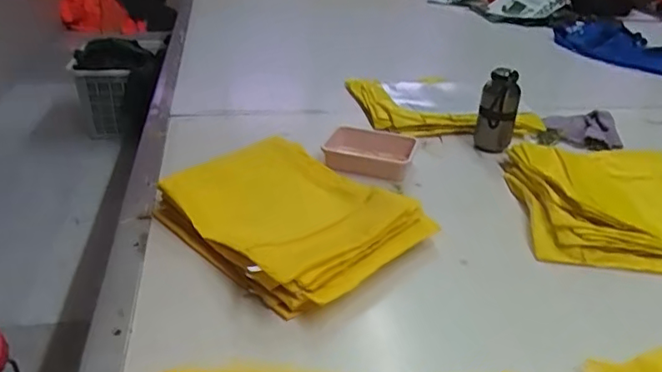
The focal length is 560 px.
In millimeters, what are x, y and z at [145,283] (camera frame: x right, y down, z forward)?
(-274, 143, 834)

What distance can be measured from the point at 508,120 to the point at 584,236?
1.216 ft

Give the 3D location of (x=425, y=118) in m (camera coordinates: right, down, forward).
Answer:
(0.217, -0.156, 1.295)

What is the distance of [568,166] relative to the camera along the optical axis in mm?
1086

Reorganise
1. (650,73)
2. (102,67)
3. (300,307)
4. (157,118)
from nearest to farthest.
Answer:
(300,307) < (157,118) < (650,73) < (102,67)

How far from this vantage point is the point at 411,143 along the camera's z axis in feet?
3.842

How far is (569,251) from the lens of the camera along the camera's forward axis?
86.8 cm

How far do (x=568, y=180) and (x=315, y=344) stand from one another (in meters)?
0.598

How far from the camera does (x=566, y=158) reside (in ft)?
3.668

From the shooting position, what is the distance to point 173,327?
30.35 inches

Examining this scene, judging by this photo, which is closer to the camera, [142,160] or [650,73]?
[142,160]

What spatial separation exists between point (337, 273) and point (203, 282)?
0.196m

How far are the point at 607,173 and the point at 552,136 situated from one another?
23.3cm

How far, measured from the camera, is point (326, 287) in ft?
2.412

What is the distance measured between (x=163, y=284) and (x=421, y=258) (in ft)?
1.249

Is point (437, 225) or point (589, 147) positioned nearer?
point (437, 225)

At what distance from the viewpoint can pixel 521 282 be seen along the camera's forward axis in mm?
840

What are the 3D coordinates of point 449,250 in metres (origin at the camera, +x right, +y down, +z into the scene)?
(0.178, 0.097, 0.848)

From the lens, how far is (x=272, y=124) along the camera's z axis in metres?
1.420

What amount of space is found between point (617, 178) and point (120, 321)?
898 millimetres

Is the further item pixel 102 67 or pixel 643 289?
pixel 102 67

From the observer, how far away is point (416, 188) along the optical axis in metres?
1.047

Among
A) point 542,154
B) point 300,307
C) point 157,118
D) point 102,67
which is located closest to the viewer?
point 300,307
